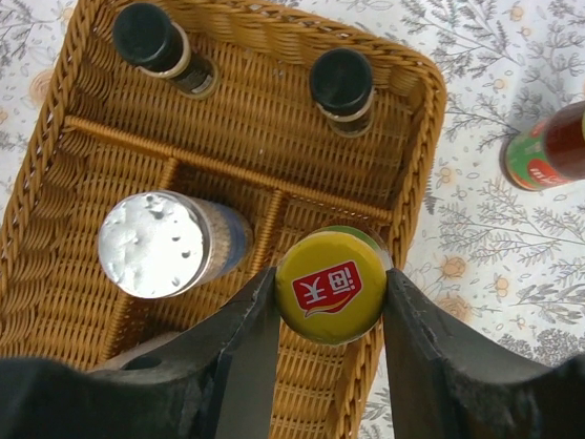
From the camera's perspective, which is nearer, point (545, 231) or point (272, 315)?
point (272, 315)

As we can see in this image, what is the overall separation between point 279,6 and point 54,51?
220mm

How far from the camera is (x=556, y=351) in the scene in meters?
0.375

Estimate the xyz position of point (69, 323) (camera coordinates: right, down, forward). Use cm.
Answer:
(-18.8, 8.9, 40.3)

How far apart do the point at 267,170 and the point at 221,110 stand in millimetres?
66

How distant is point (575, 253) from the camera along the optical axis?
0.377m

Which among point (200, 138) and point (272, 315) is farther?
point (200, 138)

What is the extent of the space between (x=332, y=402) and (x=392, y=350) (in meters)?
0.292

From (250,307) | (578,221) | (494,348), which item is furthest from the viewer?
(578,221)

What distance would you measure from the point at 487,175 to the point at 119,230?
301 mm

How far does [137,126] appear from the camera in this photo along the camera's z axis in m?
0.409

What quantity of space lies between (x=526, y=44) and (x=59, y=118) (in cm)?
39.6

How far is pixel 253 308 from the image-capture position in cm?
10.5

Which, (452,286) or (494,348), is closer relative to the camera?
(494,348)

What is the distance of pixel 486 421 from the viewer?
49 mm

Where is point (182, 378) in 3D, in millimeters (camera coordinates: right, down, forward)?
(-14, 20, 60)

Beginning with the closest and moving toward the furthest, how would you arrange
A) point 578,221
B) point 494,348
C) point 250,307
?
point 494,348 → point 250,307 → point 578,221

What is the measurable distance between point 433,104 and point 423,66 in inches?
1.15

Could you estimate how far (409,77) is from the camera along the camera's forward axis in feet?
1.137

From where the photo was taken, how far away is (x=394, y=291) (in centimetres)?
11.5

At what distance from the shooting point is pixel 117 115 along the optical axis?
0.408 meters

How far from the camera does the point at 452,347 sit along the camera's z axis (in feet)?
0.258

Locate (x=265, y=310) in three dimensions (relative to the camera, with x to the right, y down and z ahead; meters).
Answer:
(-0.006, 0.022, 0.110)
